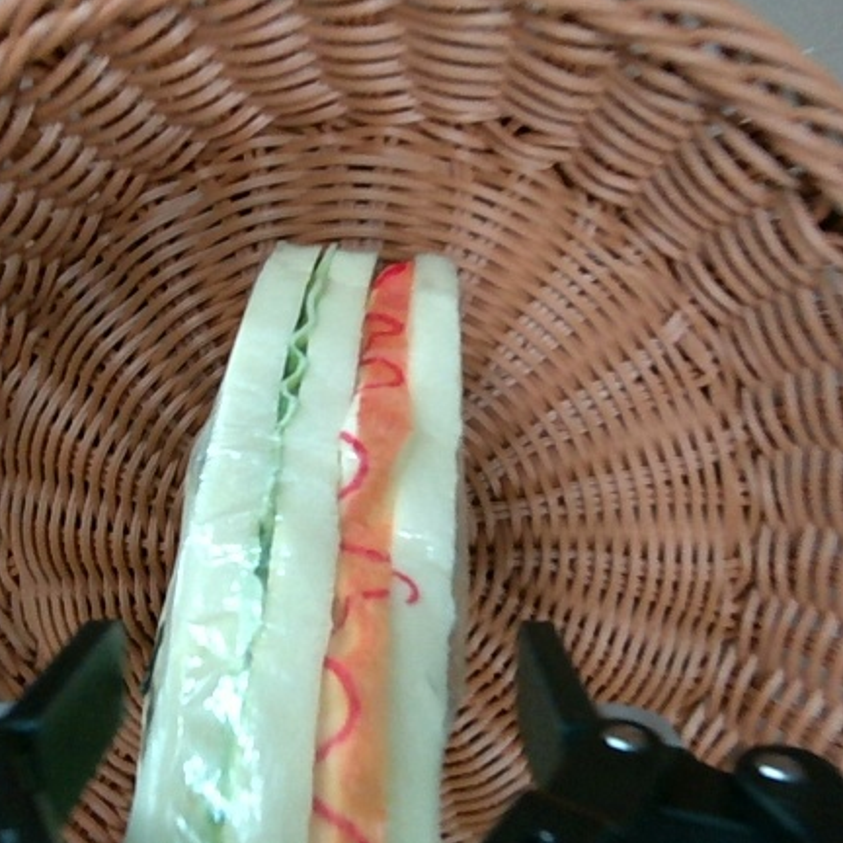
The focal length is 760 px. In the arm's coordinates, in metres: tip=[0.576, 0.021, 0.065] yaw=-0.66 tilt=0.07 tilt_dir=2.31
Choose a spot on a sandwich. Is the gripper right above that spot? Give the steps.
Sandwich: at (340, 504)
Where the gripper would land: (325, 640)
Offset right in the picture ≈ 0.006 m
Offset up in the picture ≈ 0.035 m
Picture right, in the arm's axes = (cos(yaw), sin(yaw)) = (cos(-0.66), sin(-0.66)) = (0.790, -0.613)
Picture up, in the arm's axes = (-sin(yaw), cos(yaw)) = (0.613, 0.790)
Move = offset right · picture right + offset up · picture up = 0.006 · (0.790, -0.613) + 0.035 · (0.613, 0.790) = (0.026, 0.024) m
Target = tip + move = (0.576, 0.021) + (0.026, 0.024) = (0.602, 0.045) m
Distance to move = √(0.026² + 0.024²) = 0.035 m
Lined up (within 0.02 m)? 0.035 ≥ 0.02, so no
